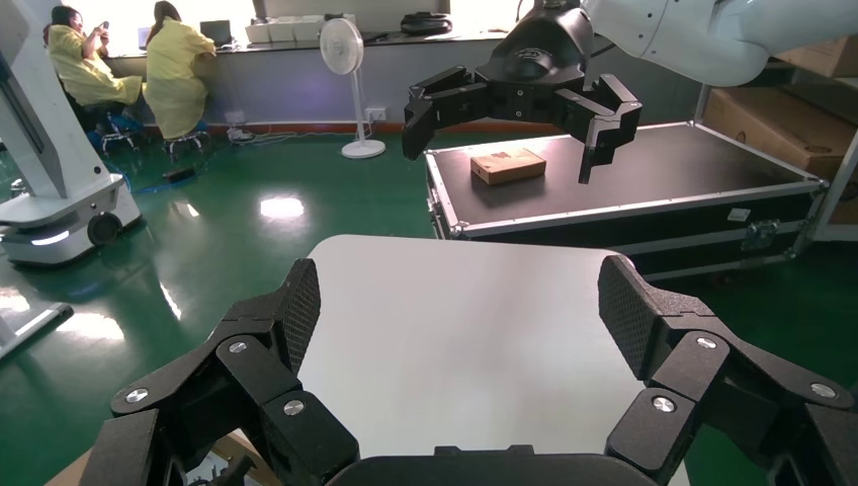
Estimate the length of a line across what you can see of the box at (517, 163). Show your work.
Real size ~ 26.1 cm
Edge pixels: (474, 172), (542, 159)
Apparent size = sqrt((542 - 474)**2 + (172 - 159)**2) = 69 px
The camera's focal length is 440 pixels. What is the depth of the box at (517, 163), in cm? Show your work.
Depth = focal length * real size / apparent size = 440 * 26.1 / 69 = 166.4 cm
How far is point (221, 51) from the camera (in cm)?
305.8
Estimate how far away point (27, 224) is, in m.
1.77
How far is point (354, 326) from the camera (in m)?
0.65
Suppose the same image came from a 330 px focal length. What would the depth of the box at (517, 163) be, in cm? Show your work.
Depth = focal length * real size / apparent size = 330 * 26.1 / 69 = 124.8 cm
